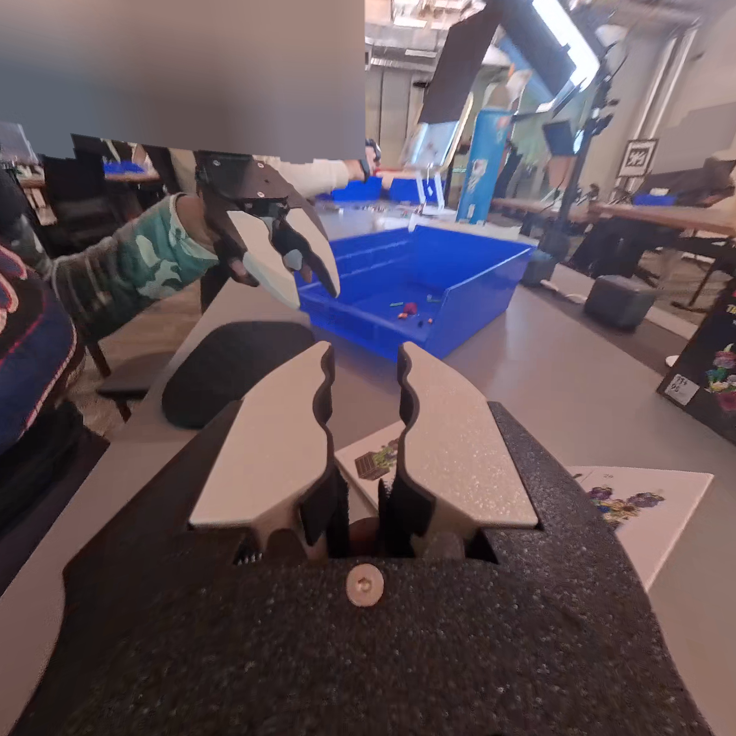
Given pixel column 457, row 109 and pixel column 250, row 191, return the one farther from the camera.
pixel column 457, row 109
Determine whether pixel column 675, row 83 or pixel column 716, row 262 is closer to the camera.
pixel column 716, row 262
In this picture, how far from the camera is pixel column 138, row 376?
40.5 cm
Which is farther away in this picture, pixel column 112, row 480 or pixel column 633, row 42?
pixel column 633, row 42
